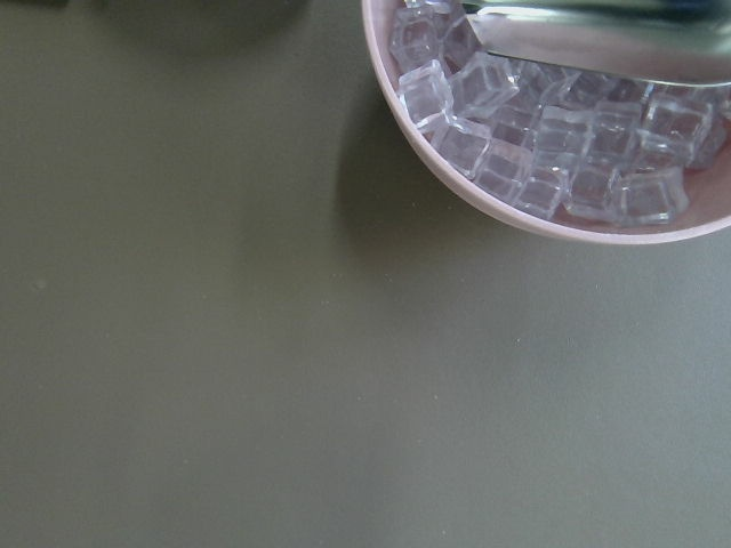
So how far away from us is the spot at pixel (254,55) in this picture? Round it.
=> About 30 cm.
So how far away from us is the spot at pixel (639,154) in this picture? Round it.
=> About 24 cm.
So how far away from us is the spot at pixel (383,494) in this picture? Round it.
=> About 28 cm.
